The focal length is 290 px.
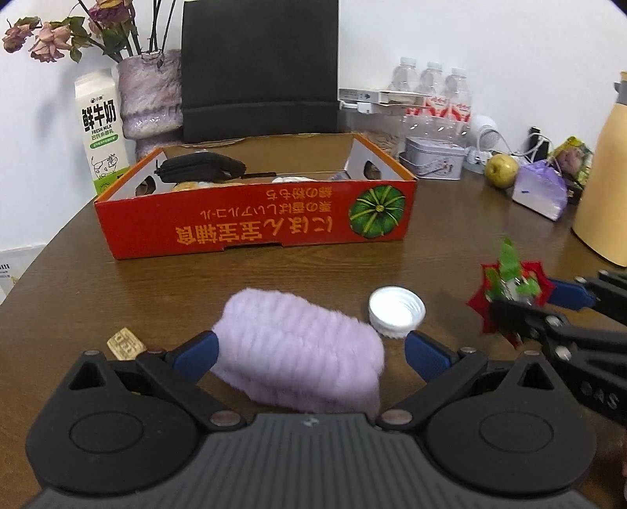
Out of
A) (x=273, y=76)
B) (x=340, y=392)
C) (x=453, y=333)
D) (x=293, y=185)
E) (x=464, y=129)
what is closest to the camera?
(x=340, y=392)

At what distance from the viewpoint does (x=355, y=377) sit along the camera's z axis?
0.442ft

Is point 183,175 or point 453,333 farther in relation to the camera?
point 183,175

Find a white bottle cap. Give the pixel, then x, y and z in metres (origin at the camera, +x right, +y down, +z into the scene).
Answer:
(396, 311), at (0.059, 0.035, 0.198)

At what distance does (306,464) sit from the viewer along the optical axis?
0.148ft

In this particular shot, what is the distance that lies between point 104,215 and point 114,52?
325 millimetres

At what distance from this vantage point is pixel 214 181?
28.5 cm

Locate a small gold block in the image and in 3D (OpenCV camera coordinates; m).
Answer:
(125,345), at (-0.130, 0.059, 0.169)

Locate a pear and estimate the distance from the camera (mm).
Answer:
(501, 170), 445 mm

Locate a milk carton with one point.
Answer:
(102,129)

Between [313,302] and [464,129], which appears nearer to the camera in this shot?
[313,302]

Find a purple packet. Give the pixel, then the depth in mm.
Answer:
(541,192), 379 mm

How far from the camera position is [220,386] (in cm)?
16.3

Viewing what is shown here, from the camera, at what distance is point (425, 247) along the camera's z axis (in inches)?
11.65

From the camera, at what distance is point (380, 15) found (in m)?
0.41

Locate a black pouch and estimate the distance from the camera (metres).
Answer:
(204, 166), 0.265 metres

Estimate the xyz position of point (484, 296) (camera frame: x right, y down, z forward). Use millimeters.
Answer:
(111, 22, 164)

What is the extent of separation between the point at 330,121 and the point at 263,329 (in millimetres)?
383

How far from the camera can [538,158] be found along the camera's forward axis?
0.50 m

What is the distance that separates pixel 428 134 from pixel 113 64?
2.191ft

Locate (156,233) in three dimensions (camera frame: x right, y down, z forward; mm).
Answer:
(-152, -27, 257)

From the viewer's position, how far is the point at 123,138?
37.7 centimetres

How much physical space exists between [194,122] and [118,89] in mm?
157
